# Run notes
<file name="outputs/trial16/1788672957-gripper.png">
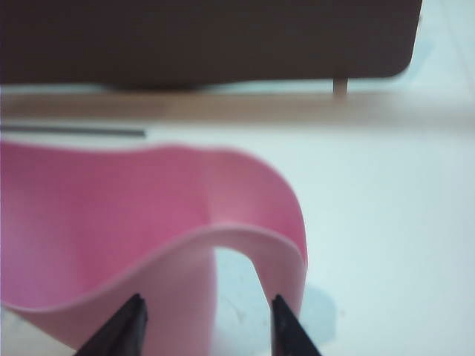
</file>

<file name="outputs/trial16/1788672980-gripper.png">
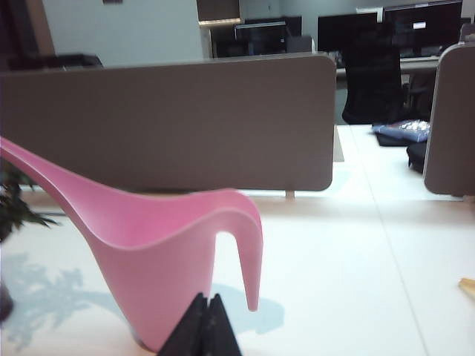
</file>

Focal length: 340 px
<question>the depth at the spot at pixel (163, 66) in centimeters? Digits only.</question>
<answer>78.3</answer>
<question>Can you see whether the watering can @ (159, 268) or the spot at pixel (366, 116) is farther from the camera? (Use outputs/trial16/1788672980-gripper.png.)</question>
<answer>spot at pixel (366, 116)</answer>
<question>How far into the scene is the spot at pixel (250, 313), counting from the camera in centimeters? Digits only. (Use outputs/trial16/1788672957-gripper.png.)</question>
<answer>34.5</answer>
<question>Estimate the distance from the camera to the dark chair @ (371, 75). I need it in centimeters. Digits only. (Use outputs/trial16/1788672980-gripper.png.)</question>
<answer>275.1</answer>
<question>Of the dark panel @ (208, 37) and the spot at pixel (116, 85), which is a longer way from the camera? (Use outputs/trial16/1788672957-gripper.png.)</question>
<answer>spot at pixel (116, 85)</answer>
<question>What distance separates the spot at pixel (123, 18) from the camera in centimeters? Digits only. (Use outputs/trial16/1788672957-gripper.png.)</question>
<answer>59.2</answer>
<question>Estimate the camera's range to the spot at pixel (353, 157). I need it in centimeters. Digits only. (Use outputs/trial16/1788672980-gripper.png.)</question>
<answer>110.4</answer>
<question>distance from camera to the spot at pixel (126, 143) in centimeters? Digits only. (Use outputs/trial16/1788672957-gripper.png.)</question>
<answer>59.4</answer>
